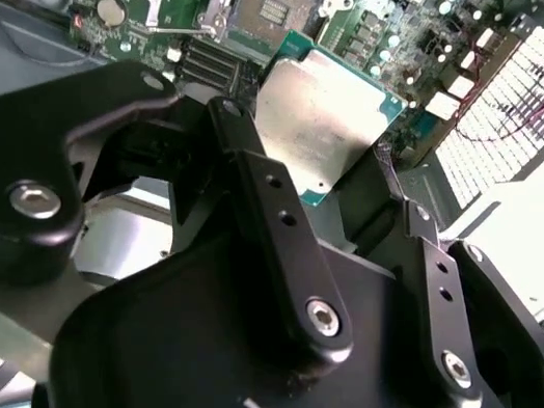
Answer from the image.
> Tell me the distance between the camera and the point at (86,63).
33.5 cm
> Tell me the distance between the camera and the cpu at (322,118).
15.0 cm
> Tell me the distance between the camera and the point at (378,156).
15.5 cm
